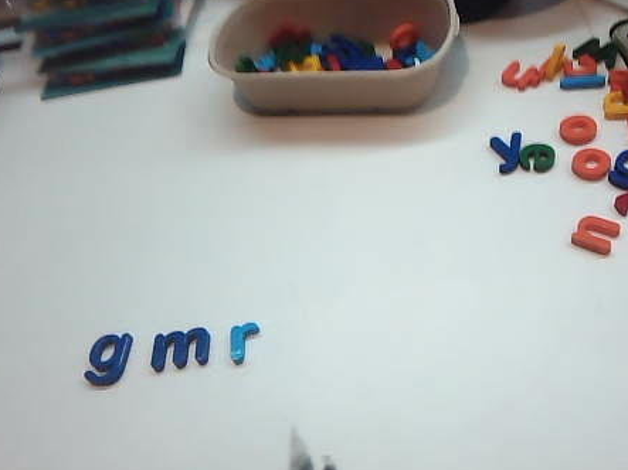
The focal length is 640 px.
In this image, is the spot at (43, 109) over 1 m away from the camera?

No.

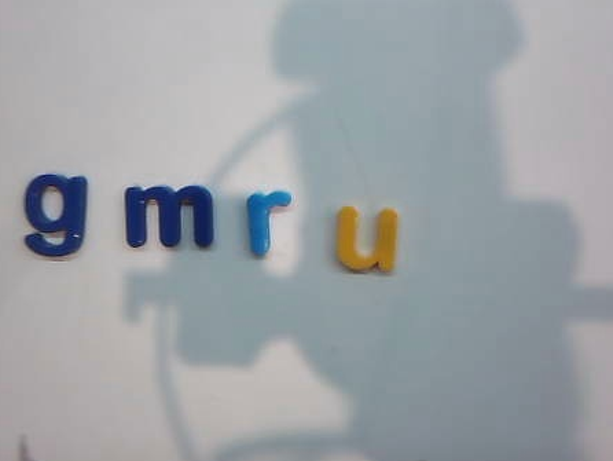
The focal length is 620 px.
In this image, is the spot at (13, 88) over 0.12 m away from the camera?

Yes.

